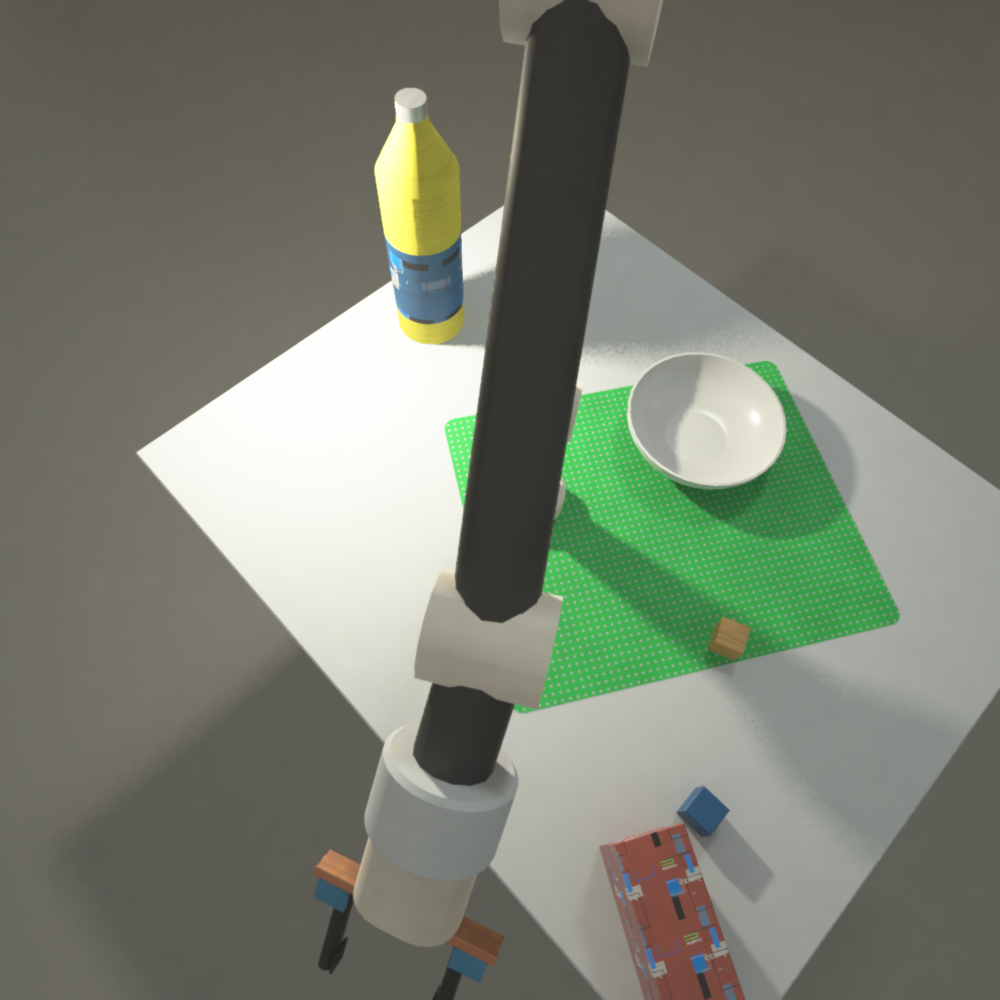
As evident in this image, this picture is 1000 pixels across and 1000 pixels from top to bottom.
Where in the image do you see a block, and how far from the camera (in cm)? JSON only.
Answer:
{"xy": [729, 638], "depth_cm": 74.1}

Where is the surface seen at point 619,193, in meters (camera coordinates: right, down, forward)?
(0.384, -0.986, 2.306)

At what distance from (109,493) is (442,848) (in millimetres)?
1739

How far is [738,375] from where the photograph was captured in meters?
0.880

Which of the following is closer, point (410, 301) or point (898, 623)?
point (898, 623)

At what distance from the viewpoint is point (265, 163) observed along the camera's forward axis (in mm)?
2331

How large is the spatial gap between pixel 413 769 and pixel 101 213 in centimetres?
243.3

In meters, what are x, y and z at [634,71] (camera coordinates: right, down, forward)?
(0.485, -1.546, 2.587)

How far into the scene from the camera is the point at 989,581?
0.808 metres

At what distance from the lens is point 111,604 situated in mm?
1662

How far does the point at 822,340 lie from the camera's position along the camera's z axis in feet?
6.745

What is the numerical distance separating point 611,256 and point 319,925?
132.6 centimetres

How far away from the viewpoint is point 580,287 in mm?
302

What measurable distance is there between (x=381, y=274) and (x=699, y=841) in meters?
1.838

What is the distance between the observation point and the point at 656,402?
890mm

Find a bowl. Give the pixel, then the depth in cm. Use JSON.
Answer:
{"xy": [706, 420], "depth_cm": 89.0}

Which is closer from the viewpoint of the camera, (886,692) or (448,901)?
(448,901)

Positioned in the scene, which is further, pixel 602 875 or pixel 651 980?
pixel 602 875

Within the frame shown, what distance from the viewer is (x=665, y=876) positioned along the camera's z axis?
0.589m
